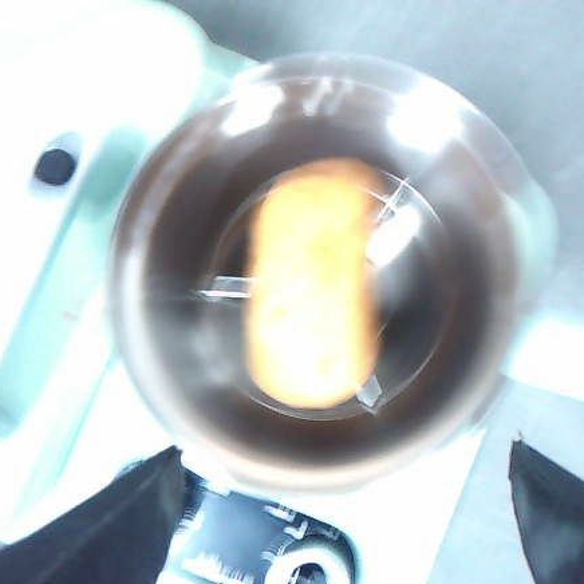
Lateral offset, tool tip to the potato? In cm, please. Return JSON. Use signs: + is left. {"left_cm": 1.3}
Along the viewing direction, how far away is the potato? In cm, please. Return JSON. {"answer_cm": 22.9}
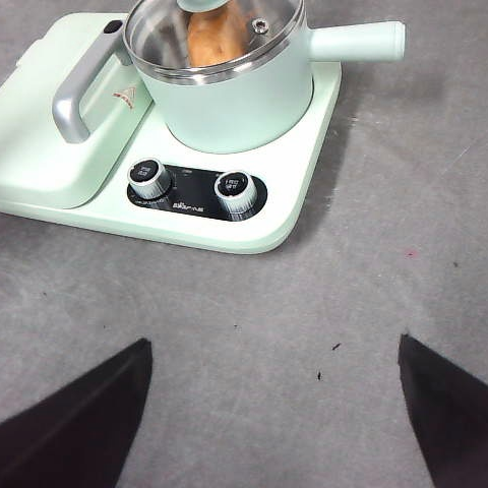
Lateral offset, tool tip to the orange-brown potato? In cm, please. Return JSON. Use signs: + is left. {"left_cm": 4.8}
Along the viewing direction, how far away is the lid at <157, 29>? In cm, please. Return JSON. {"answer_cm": 41.6}
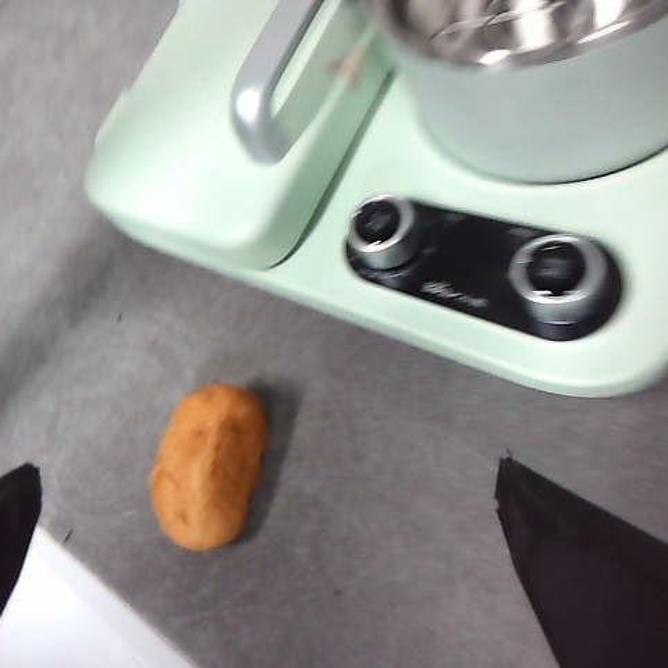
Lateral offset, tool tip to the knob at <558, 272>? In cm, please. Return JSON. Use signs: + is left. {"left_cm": -12.0}
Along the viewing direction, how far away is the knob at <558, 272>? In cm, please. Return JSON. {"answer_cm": 26.0}
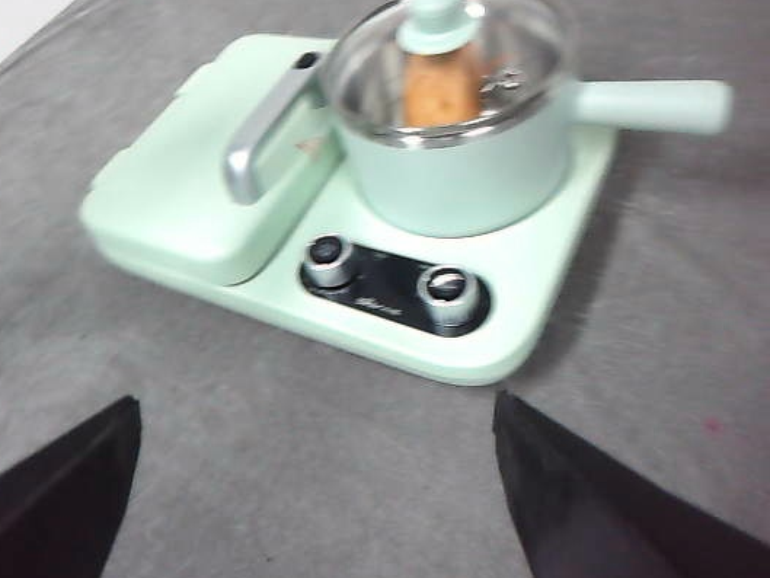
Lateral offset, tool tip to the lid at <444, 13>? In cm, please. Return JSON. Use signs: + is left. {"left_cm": -7.5}
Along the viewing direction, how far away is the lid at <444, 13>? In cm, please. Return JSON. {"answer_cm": 38.4}
